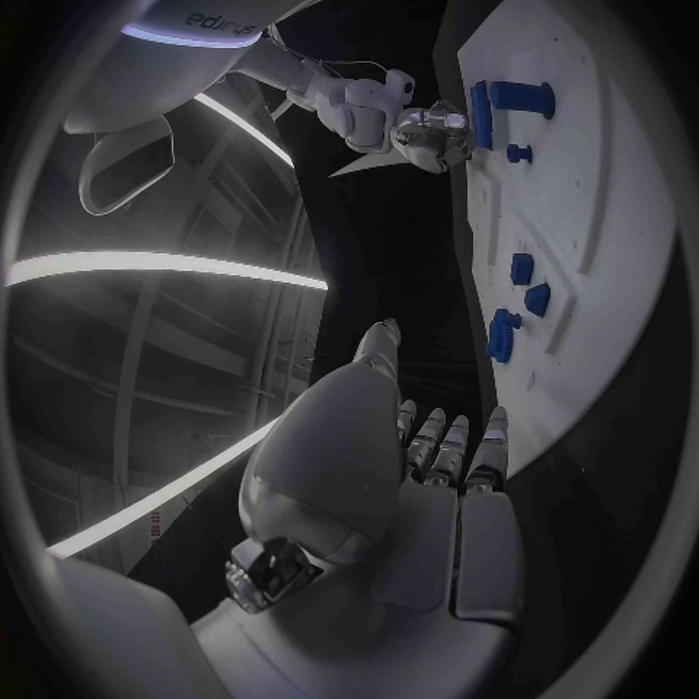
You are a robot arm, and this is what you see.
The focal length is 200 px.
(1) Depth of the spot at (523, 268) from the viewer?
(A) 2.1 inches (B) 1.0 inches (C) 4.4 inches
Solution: (C) 4.4 inches
